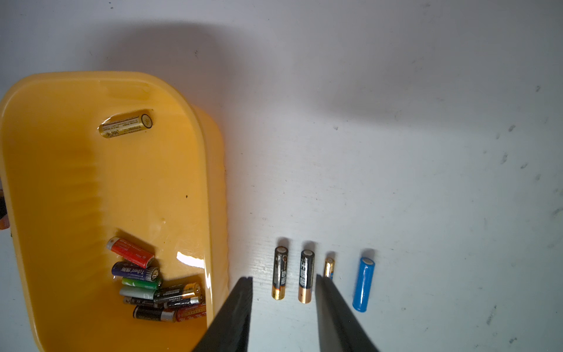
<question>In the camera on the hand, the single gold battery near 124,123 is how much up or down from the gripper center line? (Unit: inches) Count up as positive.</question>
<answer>1.7</answer>
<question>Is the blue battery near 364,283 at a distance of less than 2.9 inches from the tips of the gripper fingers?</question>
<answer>Nope</answer>
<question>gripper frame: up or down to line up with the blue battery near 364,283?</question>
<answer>down</answer>
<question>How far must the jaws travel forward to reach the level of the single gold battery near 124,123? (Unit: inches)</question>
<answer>4.9</answer>
